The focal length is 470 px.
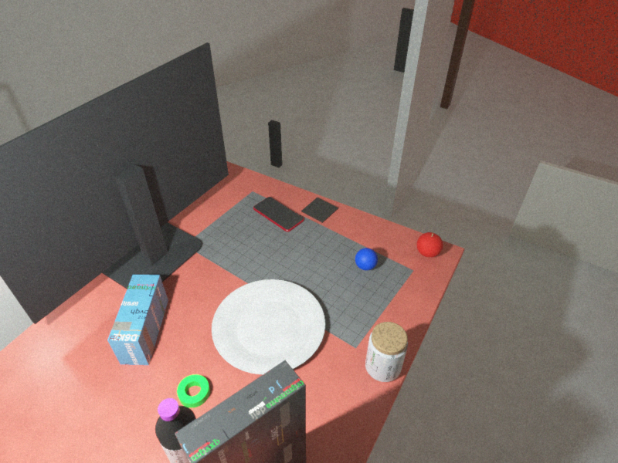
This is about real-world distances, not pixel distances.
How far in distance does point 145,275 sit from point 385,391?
0.575 m

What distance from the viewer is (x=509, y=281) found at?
2.372 meters

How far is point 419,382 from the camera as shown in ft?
6.491

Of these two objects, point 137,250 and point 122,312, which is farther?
point 137,250

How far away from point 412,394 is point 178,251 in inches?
47.90

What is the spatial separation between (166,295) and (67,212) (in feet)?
0.950

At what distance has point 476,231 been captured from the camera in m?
2.630

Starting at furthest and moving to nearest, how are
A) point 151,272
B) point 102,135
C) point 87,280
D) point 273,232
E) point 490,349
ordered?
point 490,349
point 273,232
point 151,272
point 87,280
point 102,135

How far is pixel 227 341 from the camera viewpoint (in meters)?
1.030

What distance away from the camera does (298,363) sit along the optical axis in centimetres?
98.4

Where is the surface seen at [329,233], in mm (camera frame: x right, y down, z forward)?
(56, 5, 1288)

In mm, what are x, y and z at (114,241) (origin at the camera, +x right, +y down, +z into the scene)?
(-446, 24, 1085)

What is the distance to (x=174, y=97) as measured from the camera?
1.065 metres

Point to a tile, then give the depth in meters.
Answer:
(320, 210), 1.351 meters

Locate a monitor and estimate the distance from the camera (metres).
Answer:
[110, 184], 1.008 metres

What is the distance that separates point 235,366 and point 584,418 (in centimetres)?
159.7

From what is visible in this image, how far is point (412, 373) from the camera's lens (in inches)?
78.98

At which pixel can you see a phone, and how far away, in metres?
(278, 214), 1.331 metres

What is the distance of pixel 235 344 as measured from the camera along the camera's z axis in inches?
40.53

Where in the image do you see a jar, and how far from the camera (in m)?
(386,351), 0.897 m
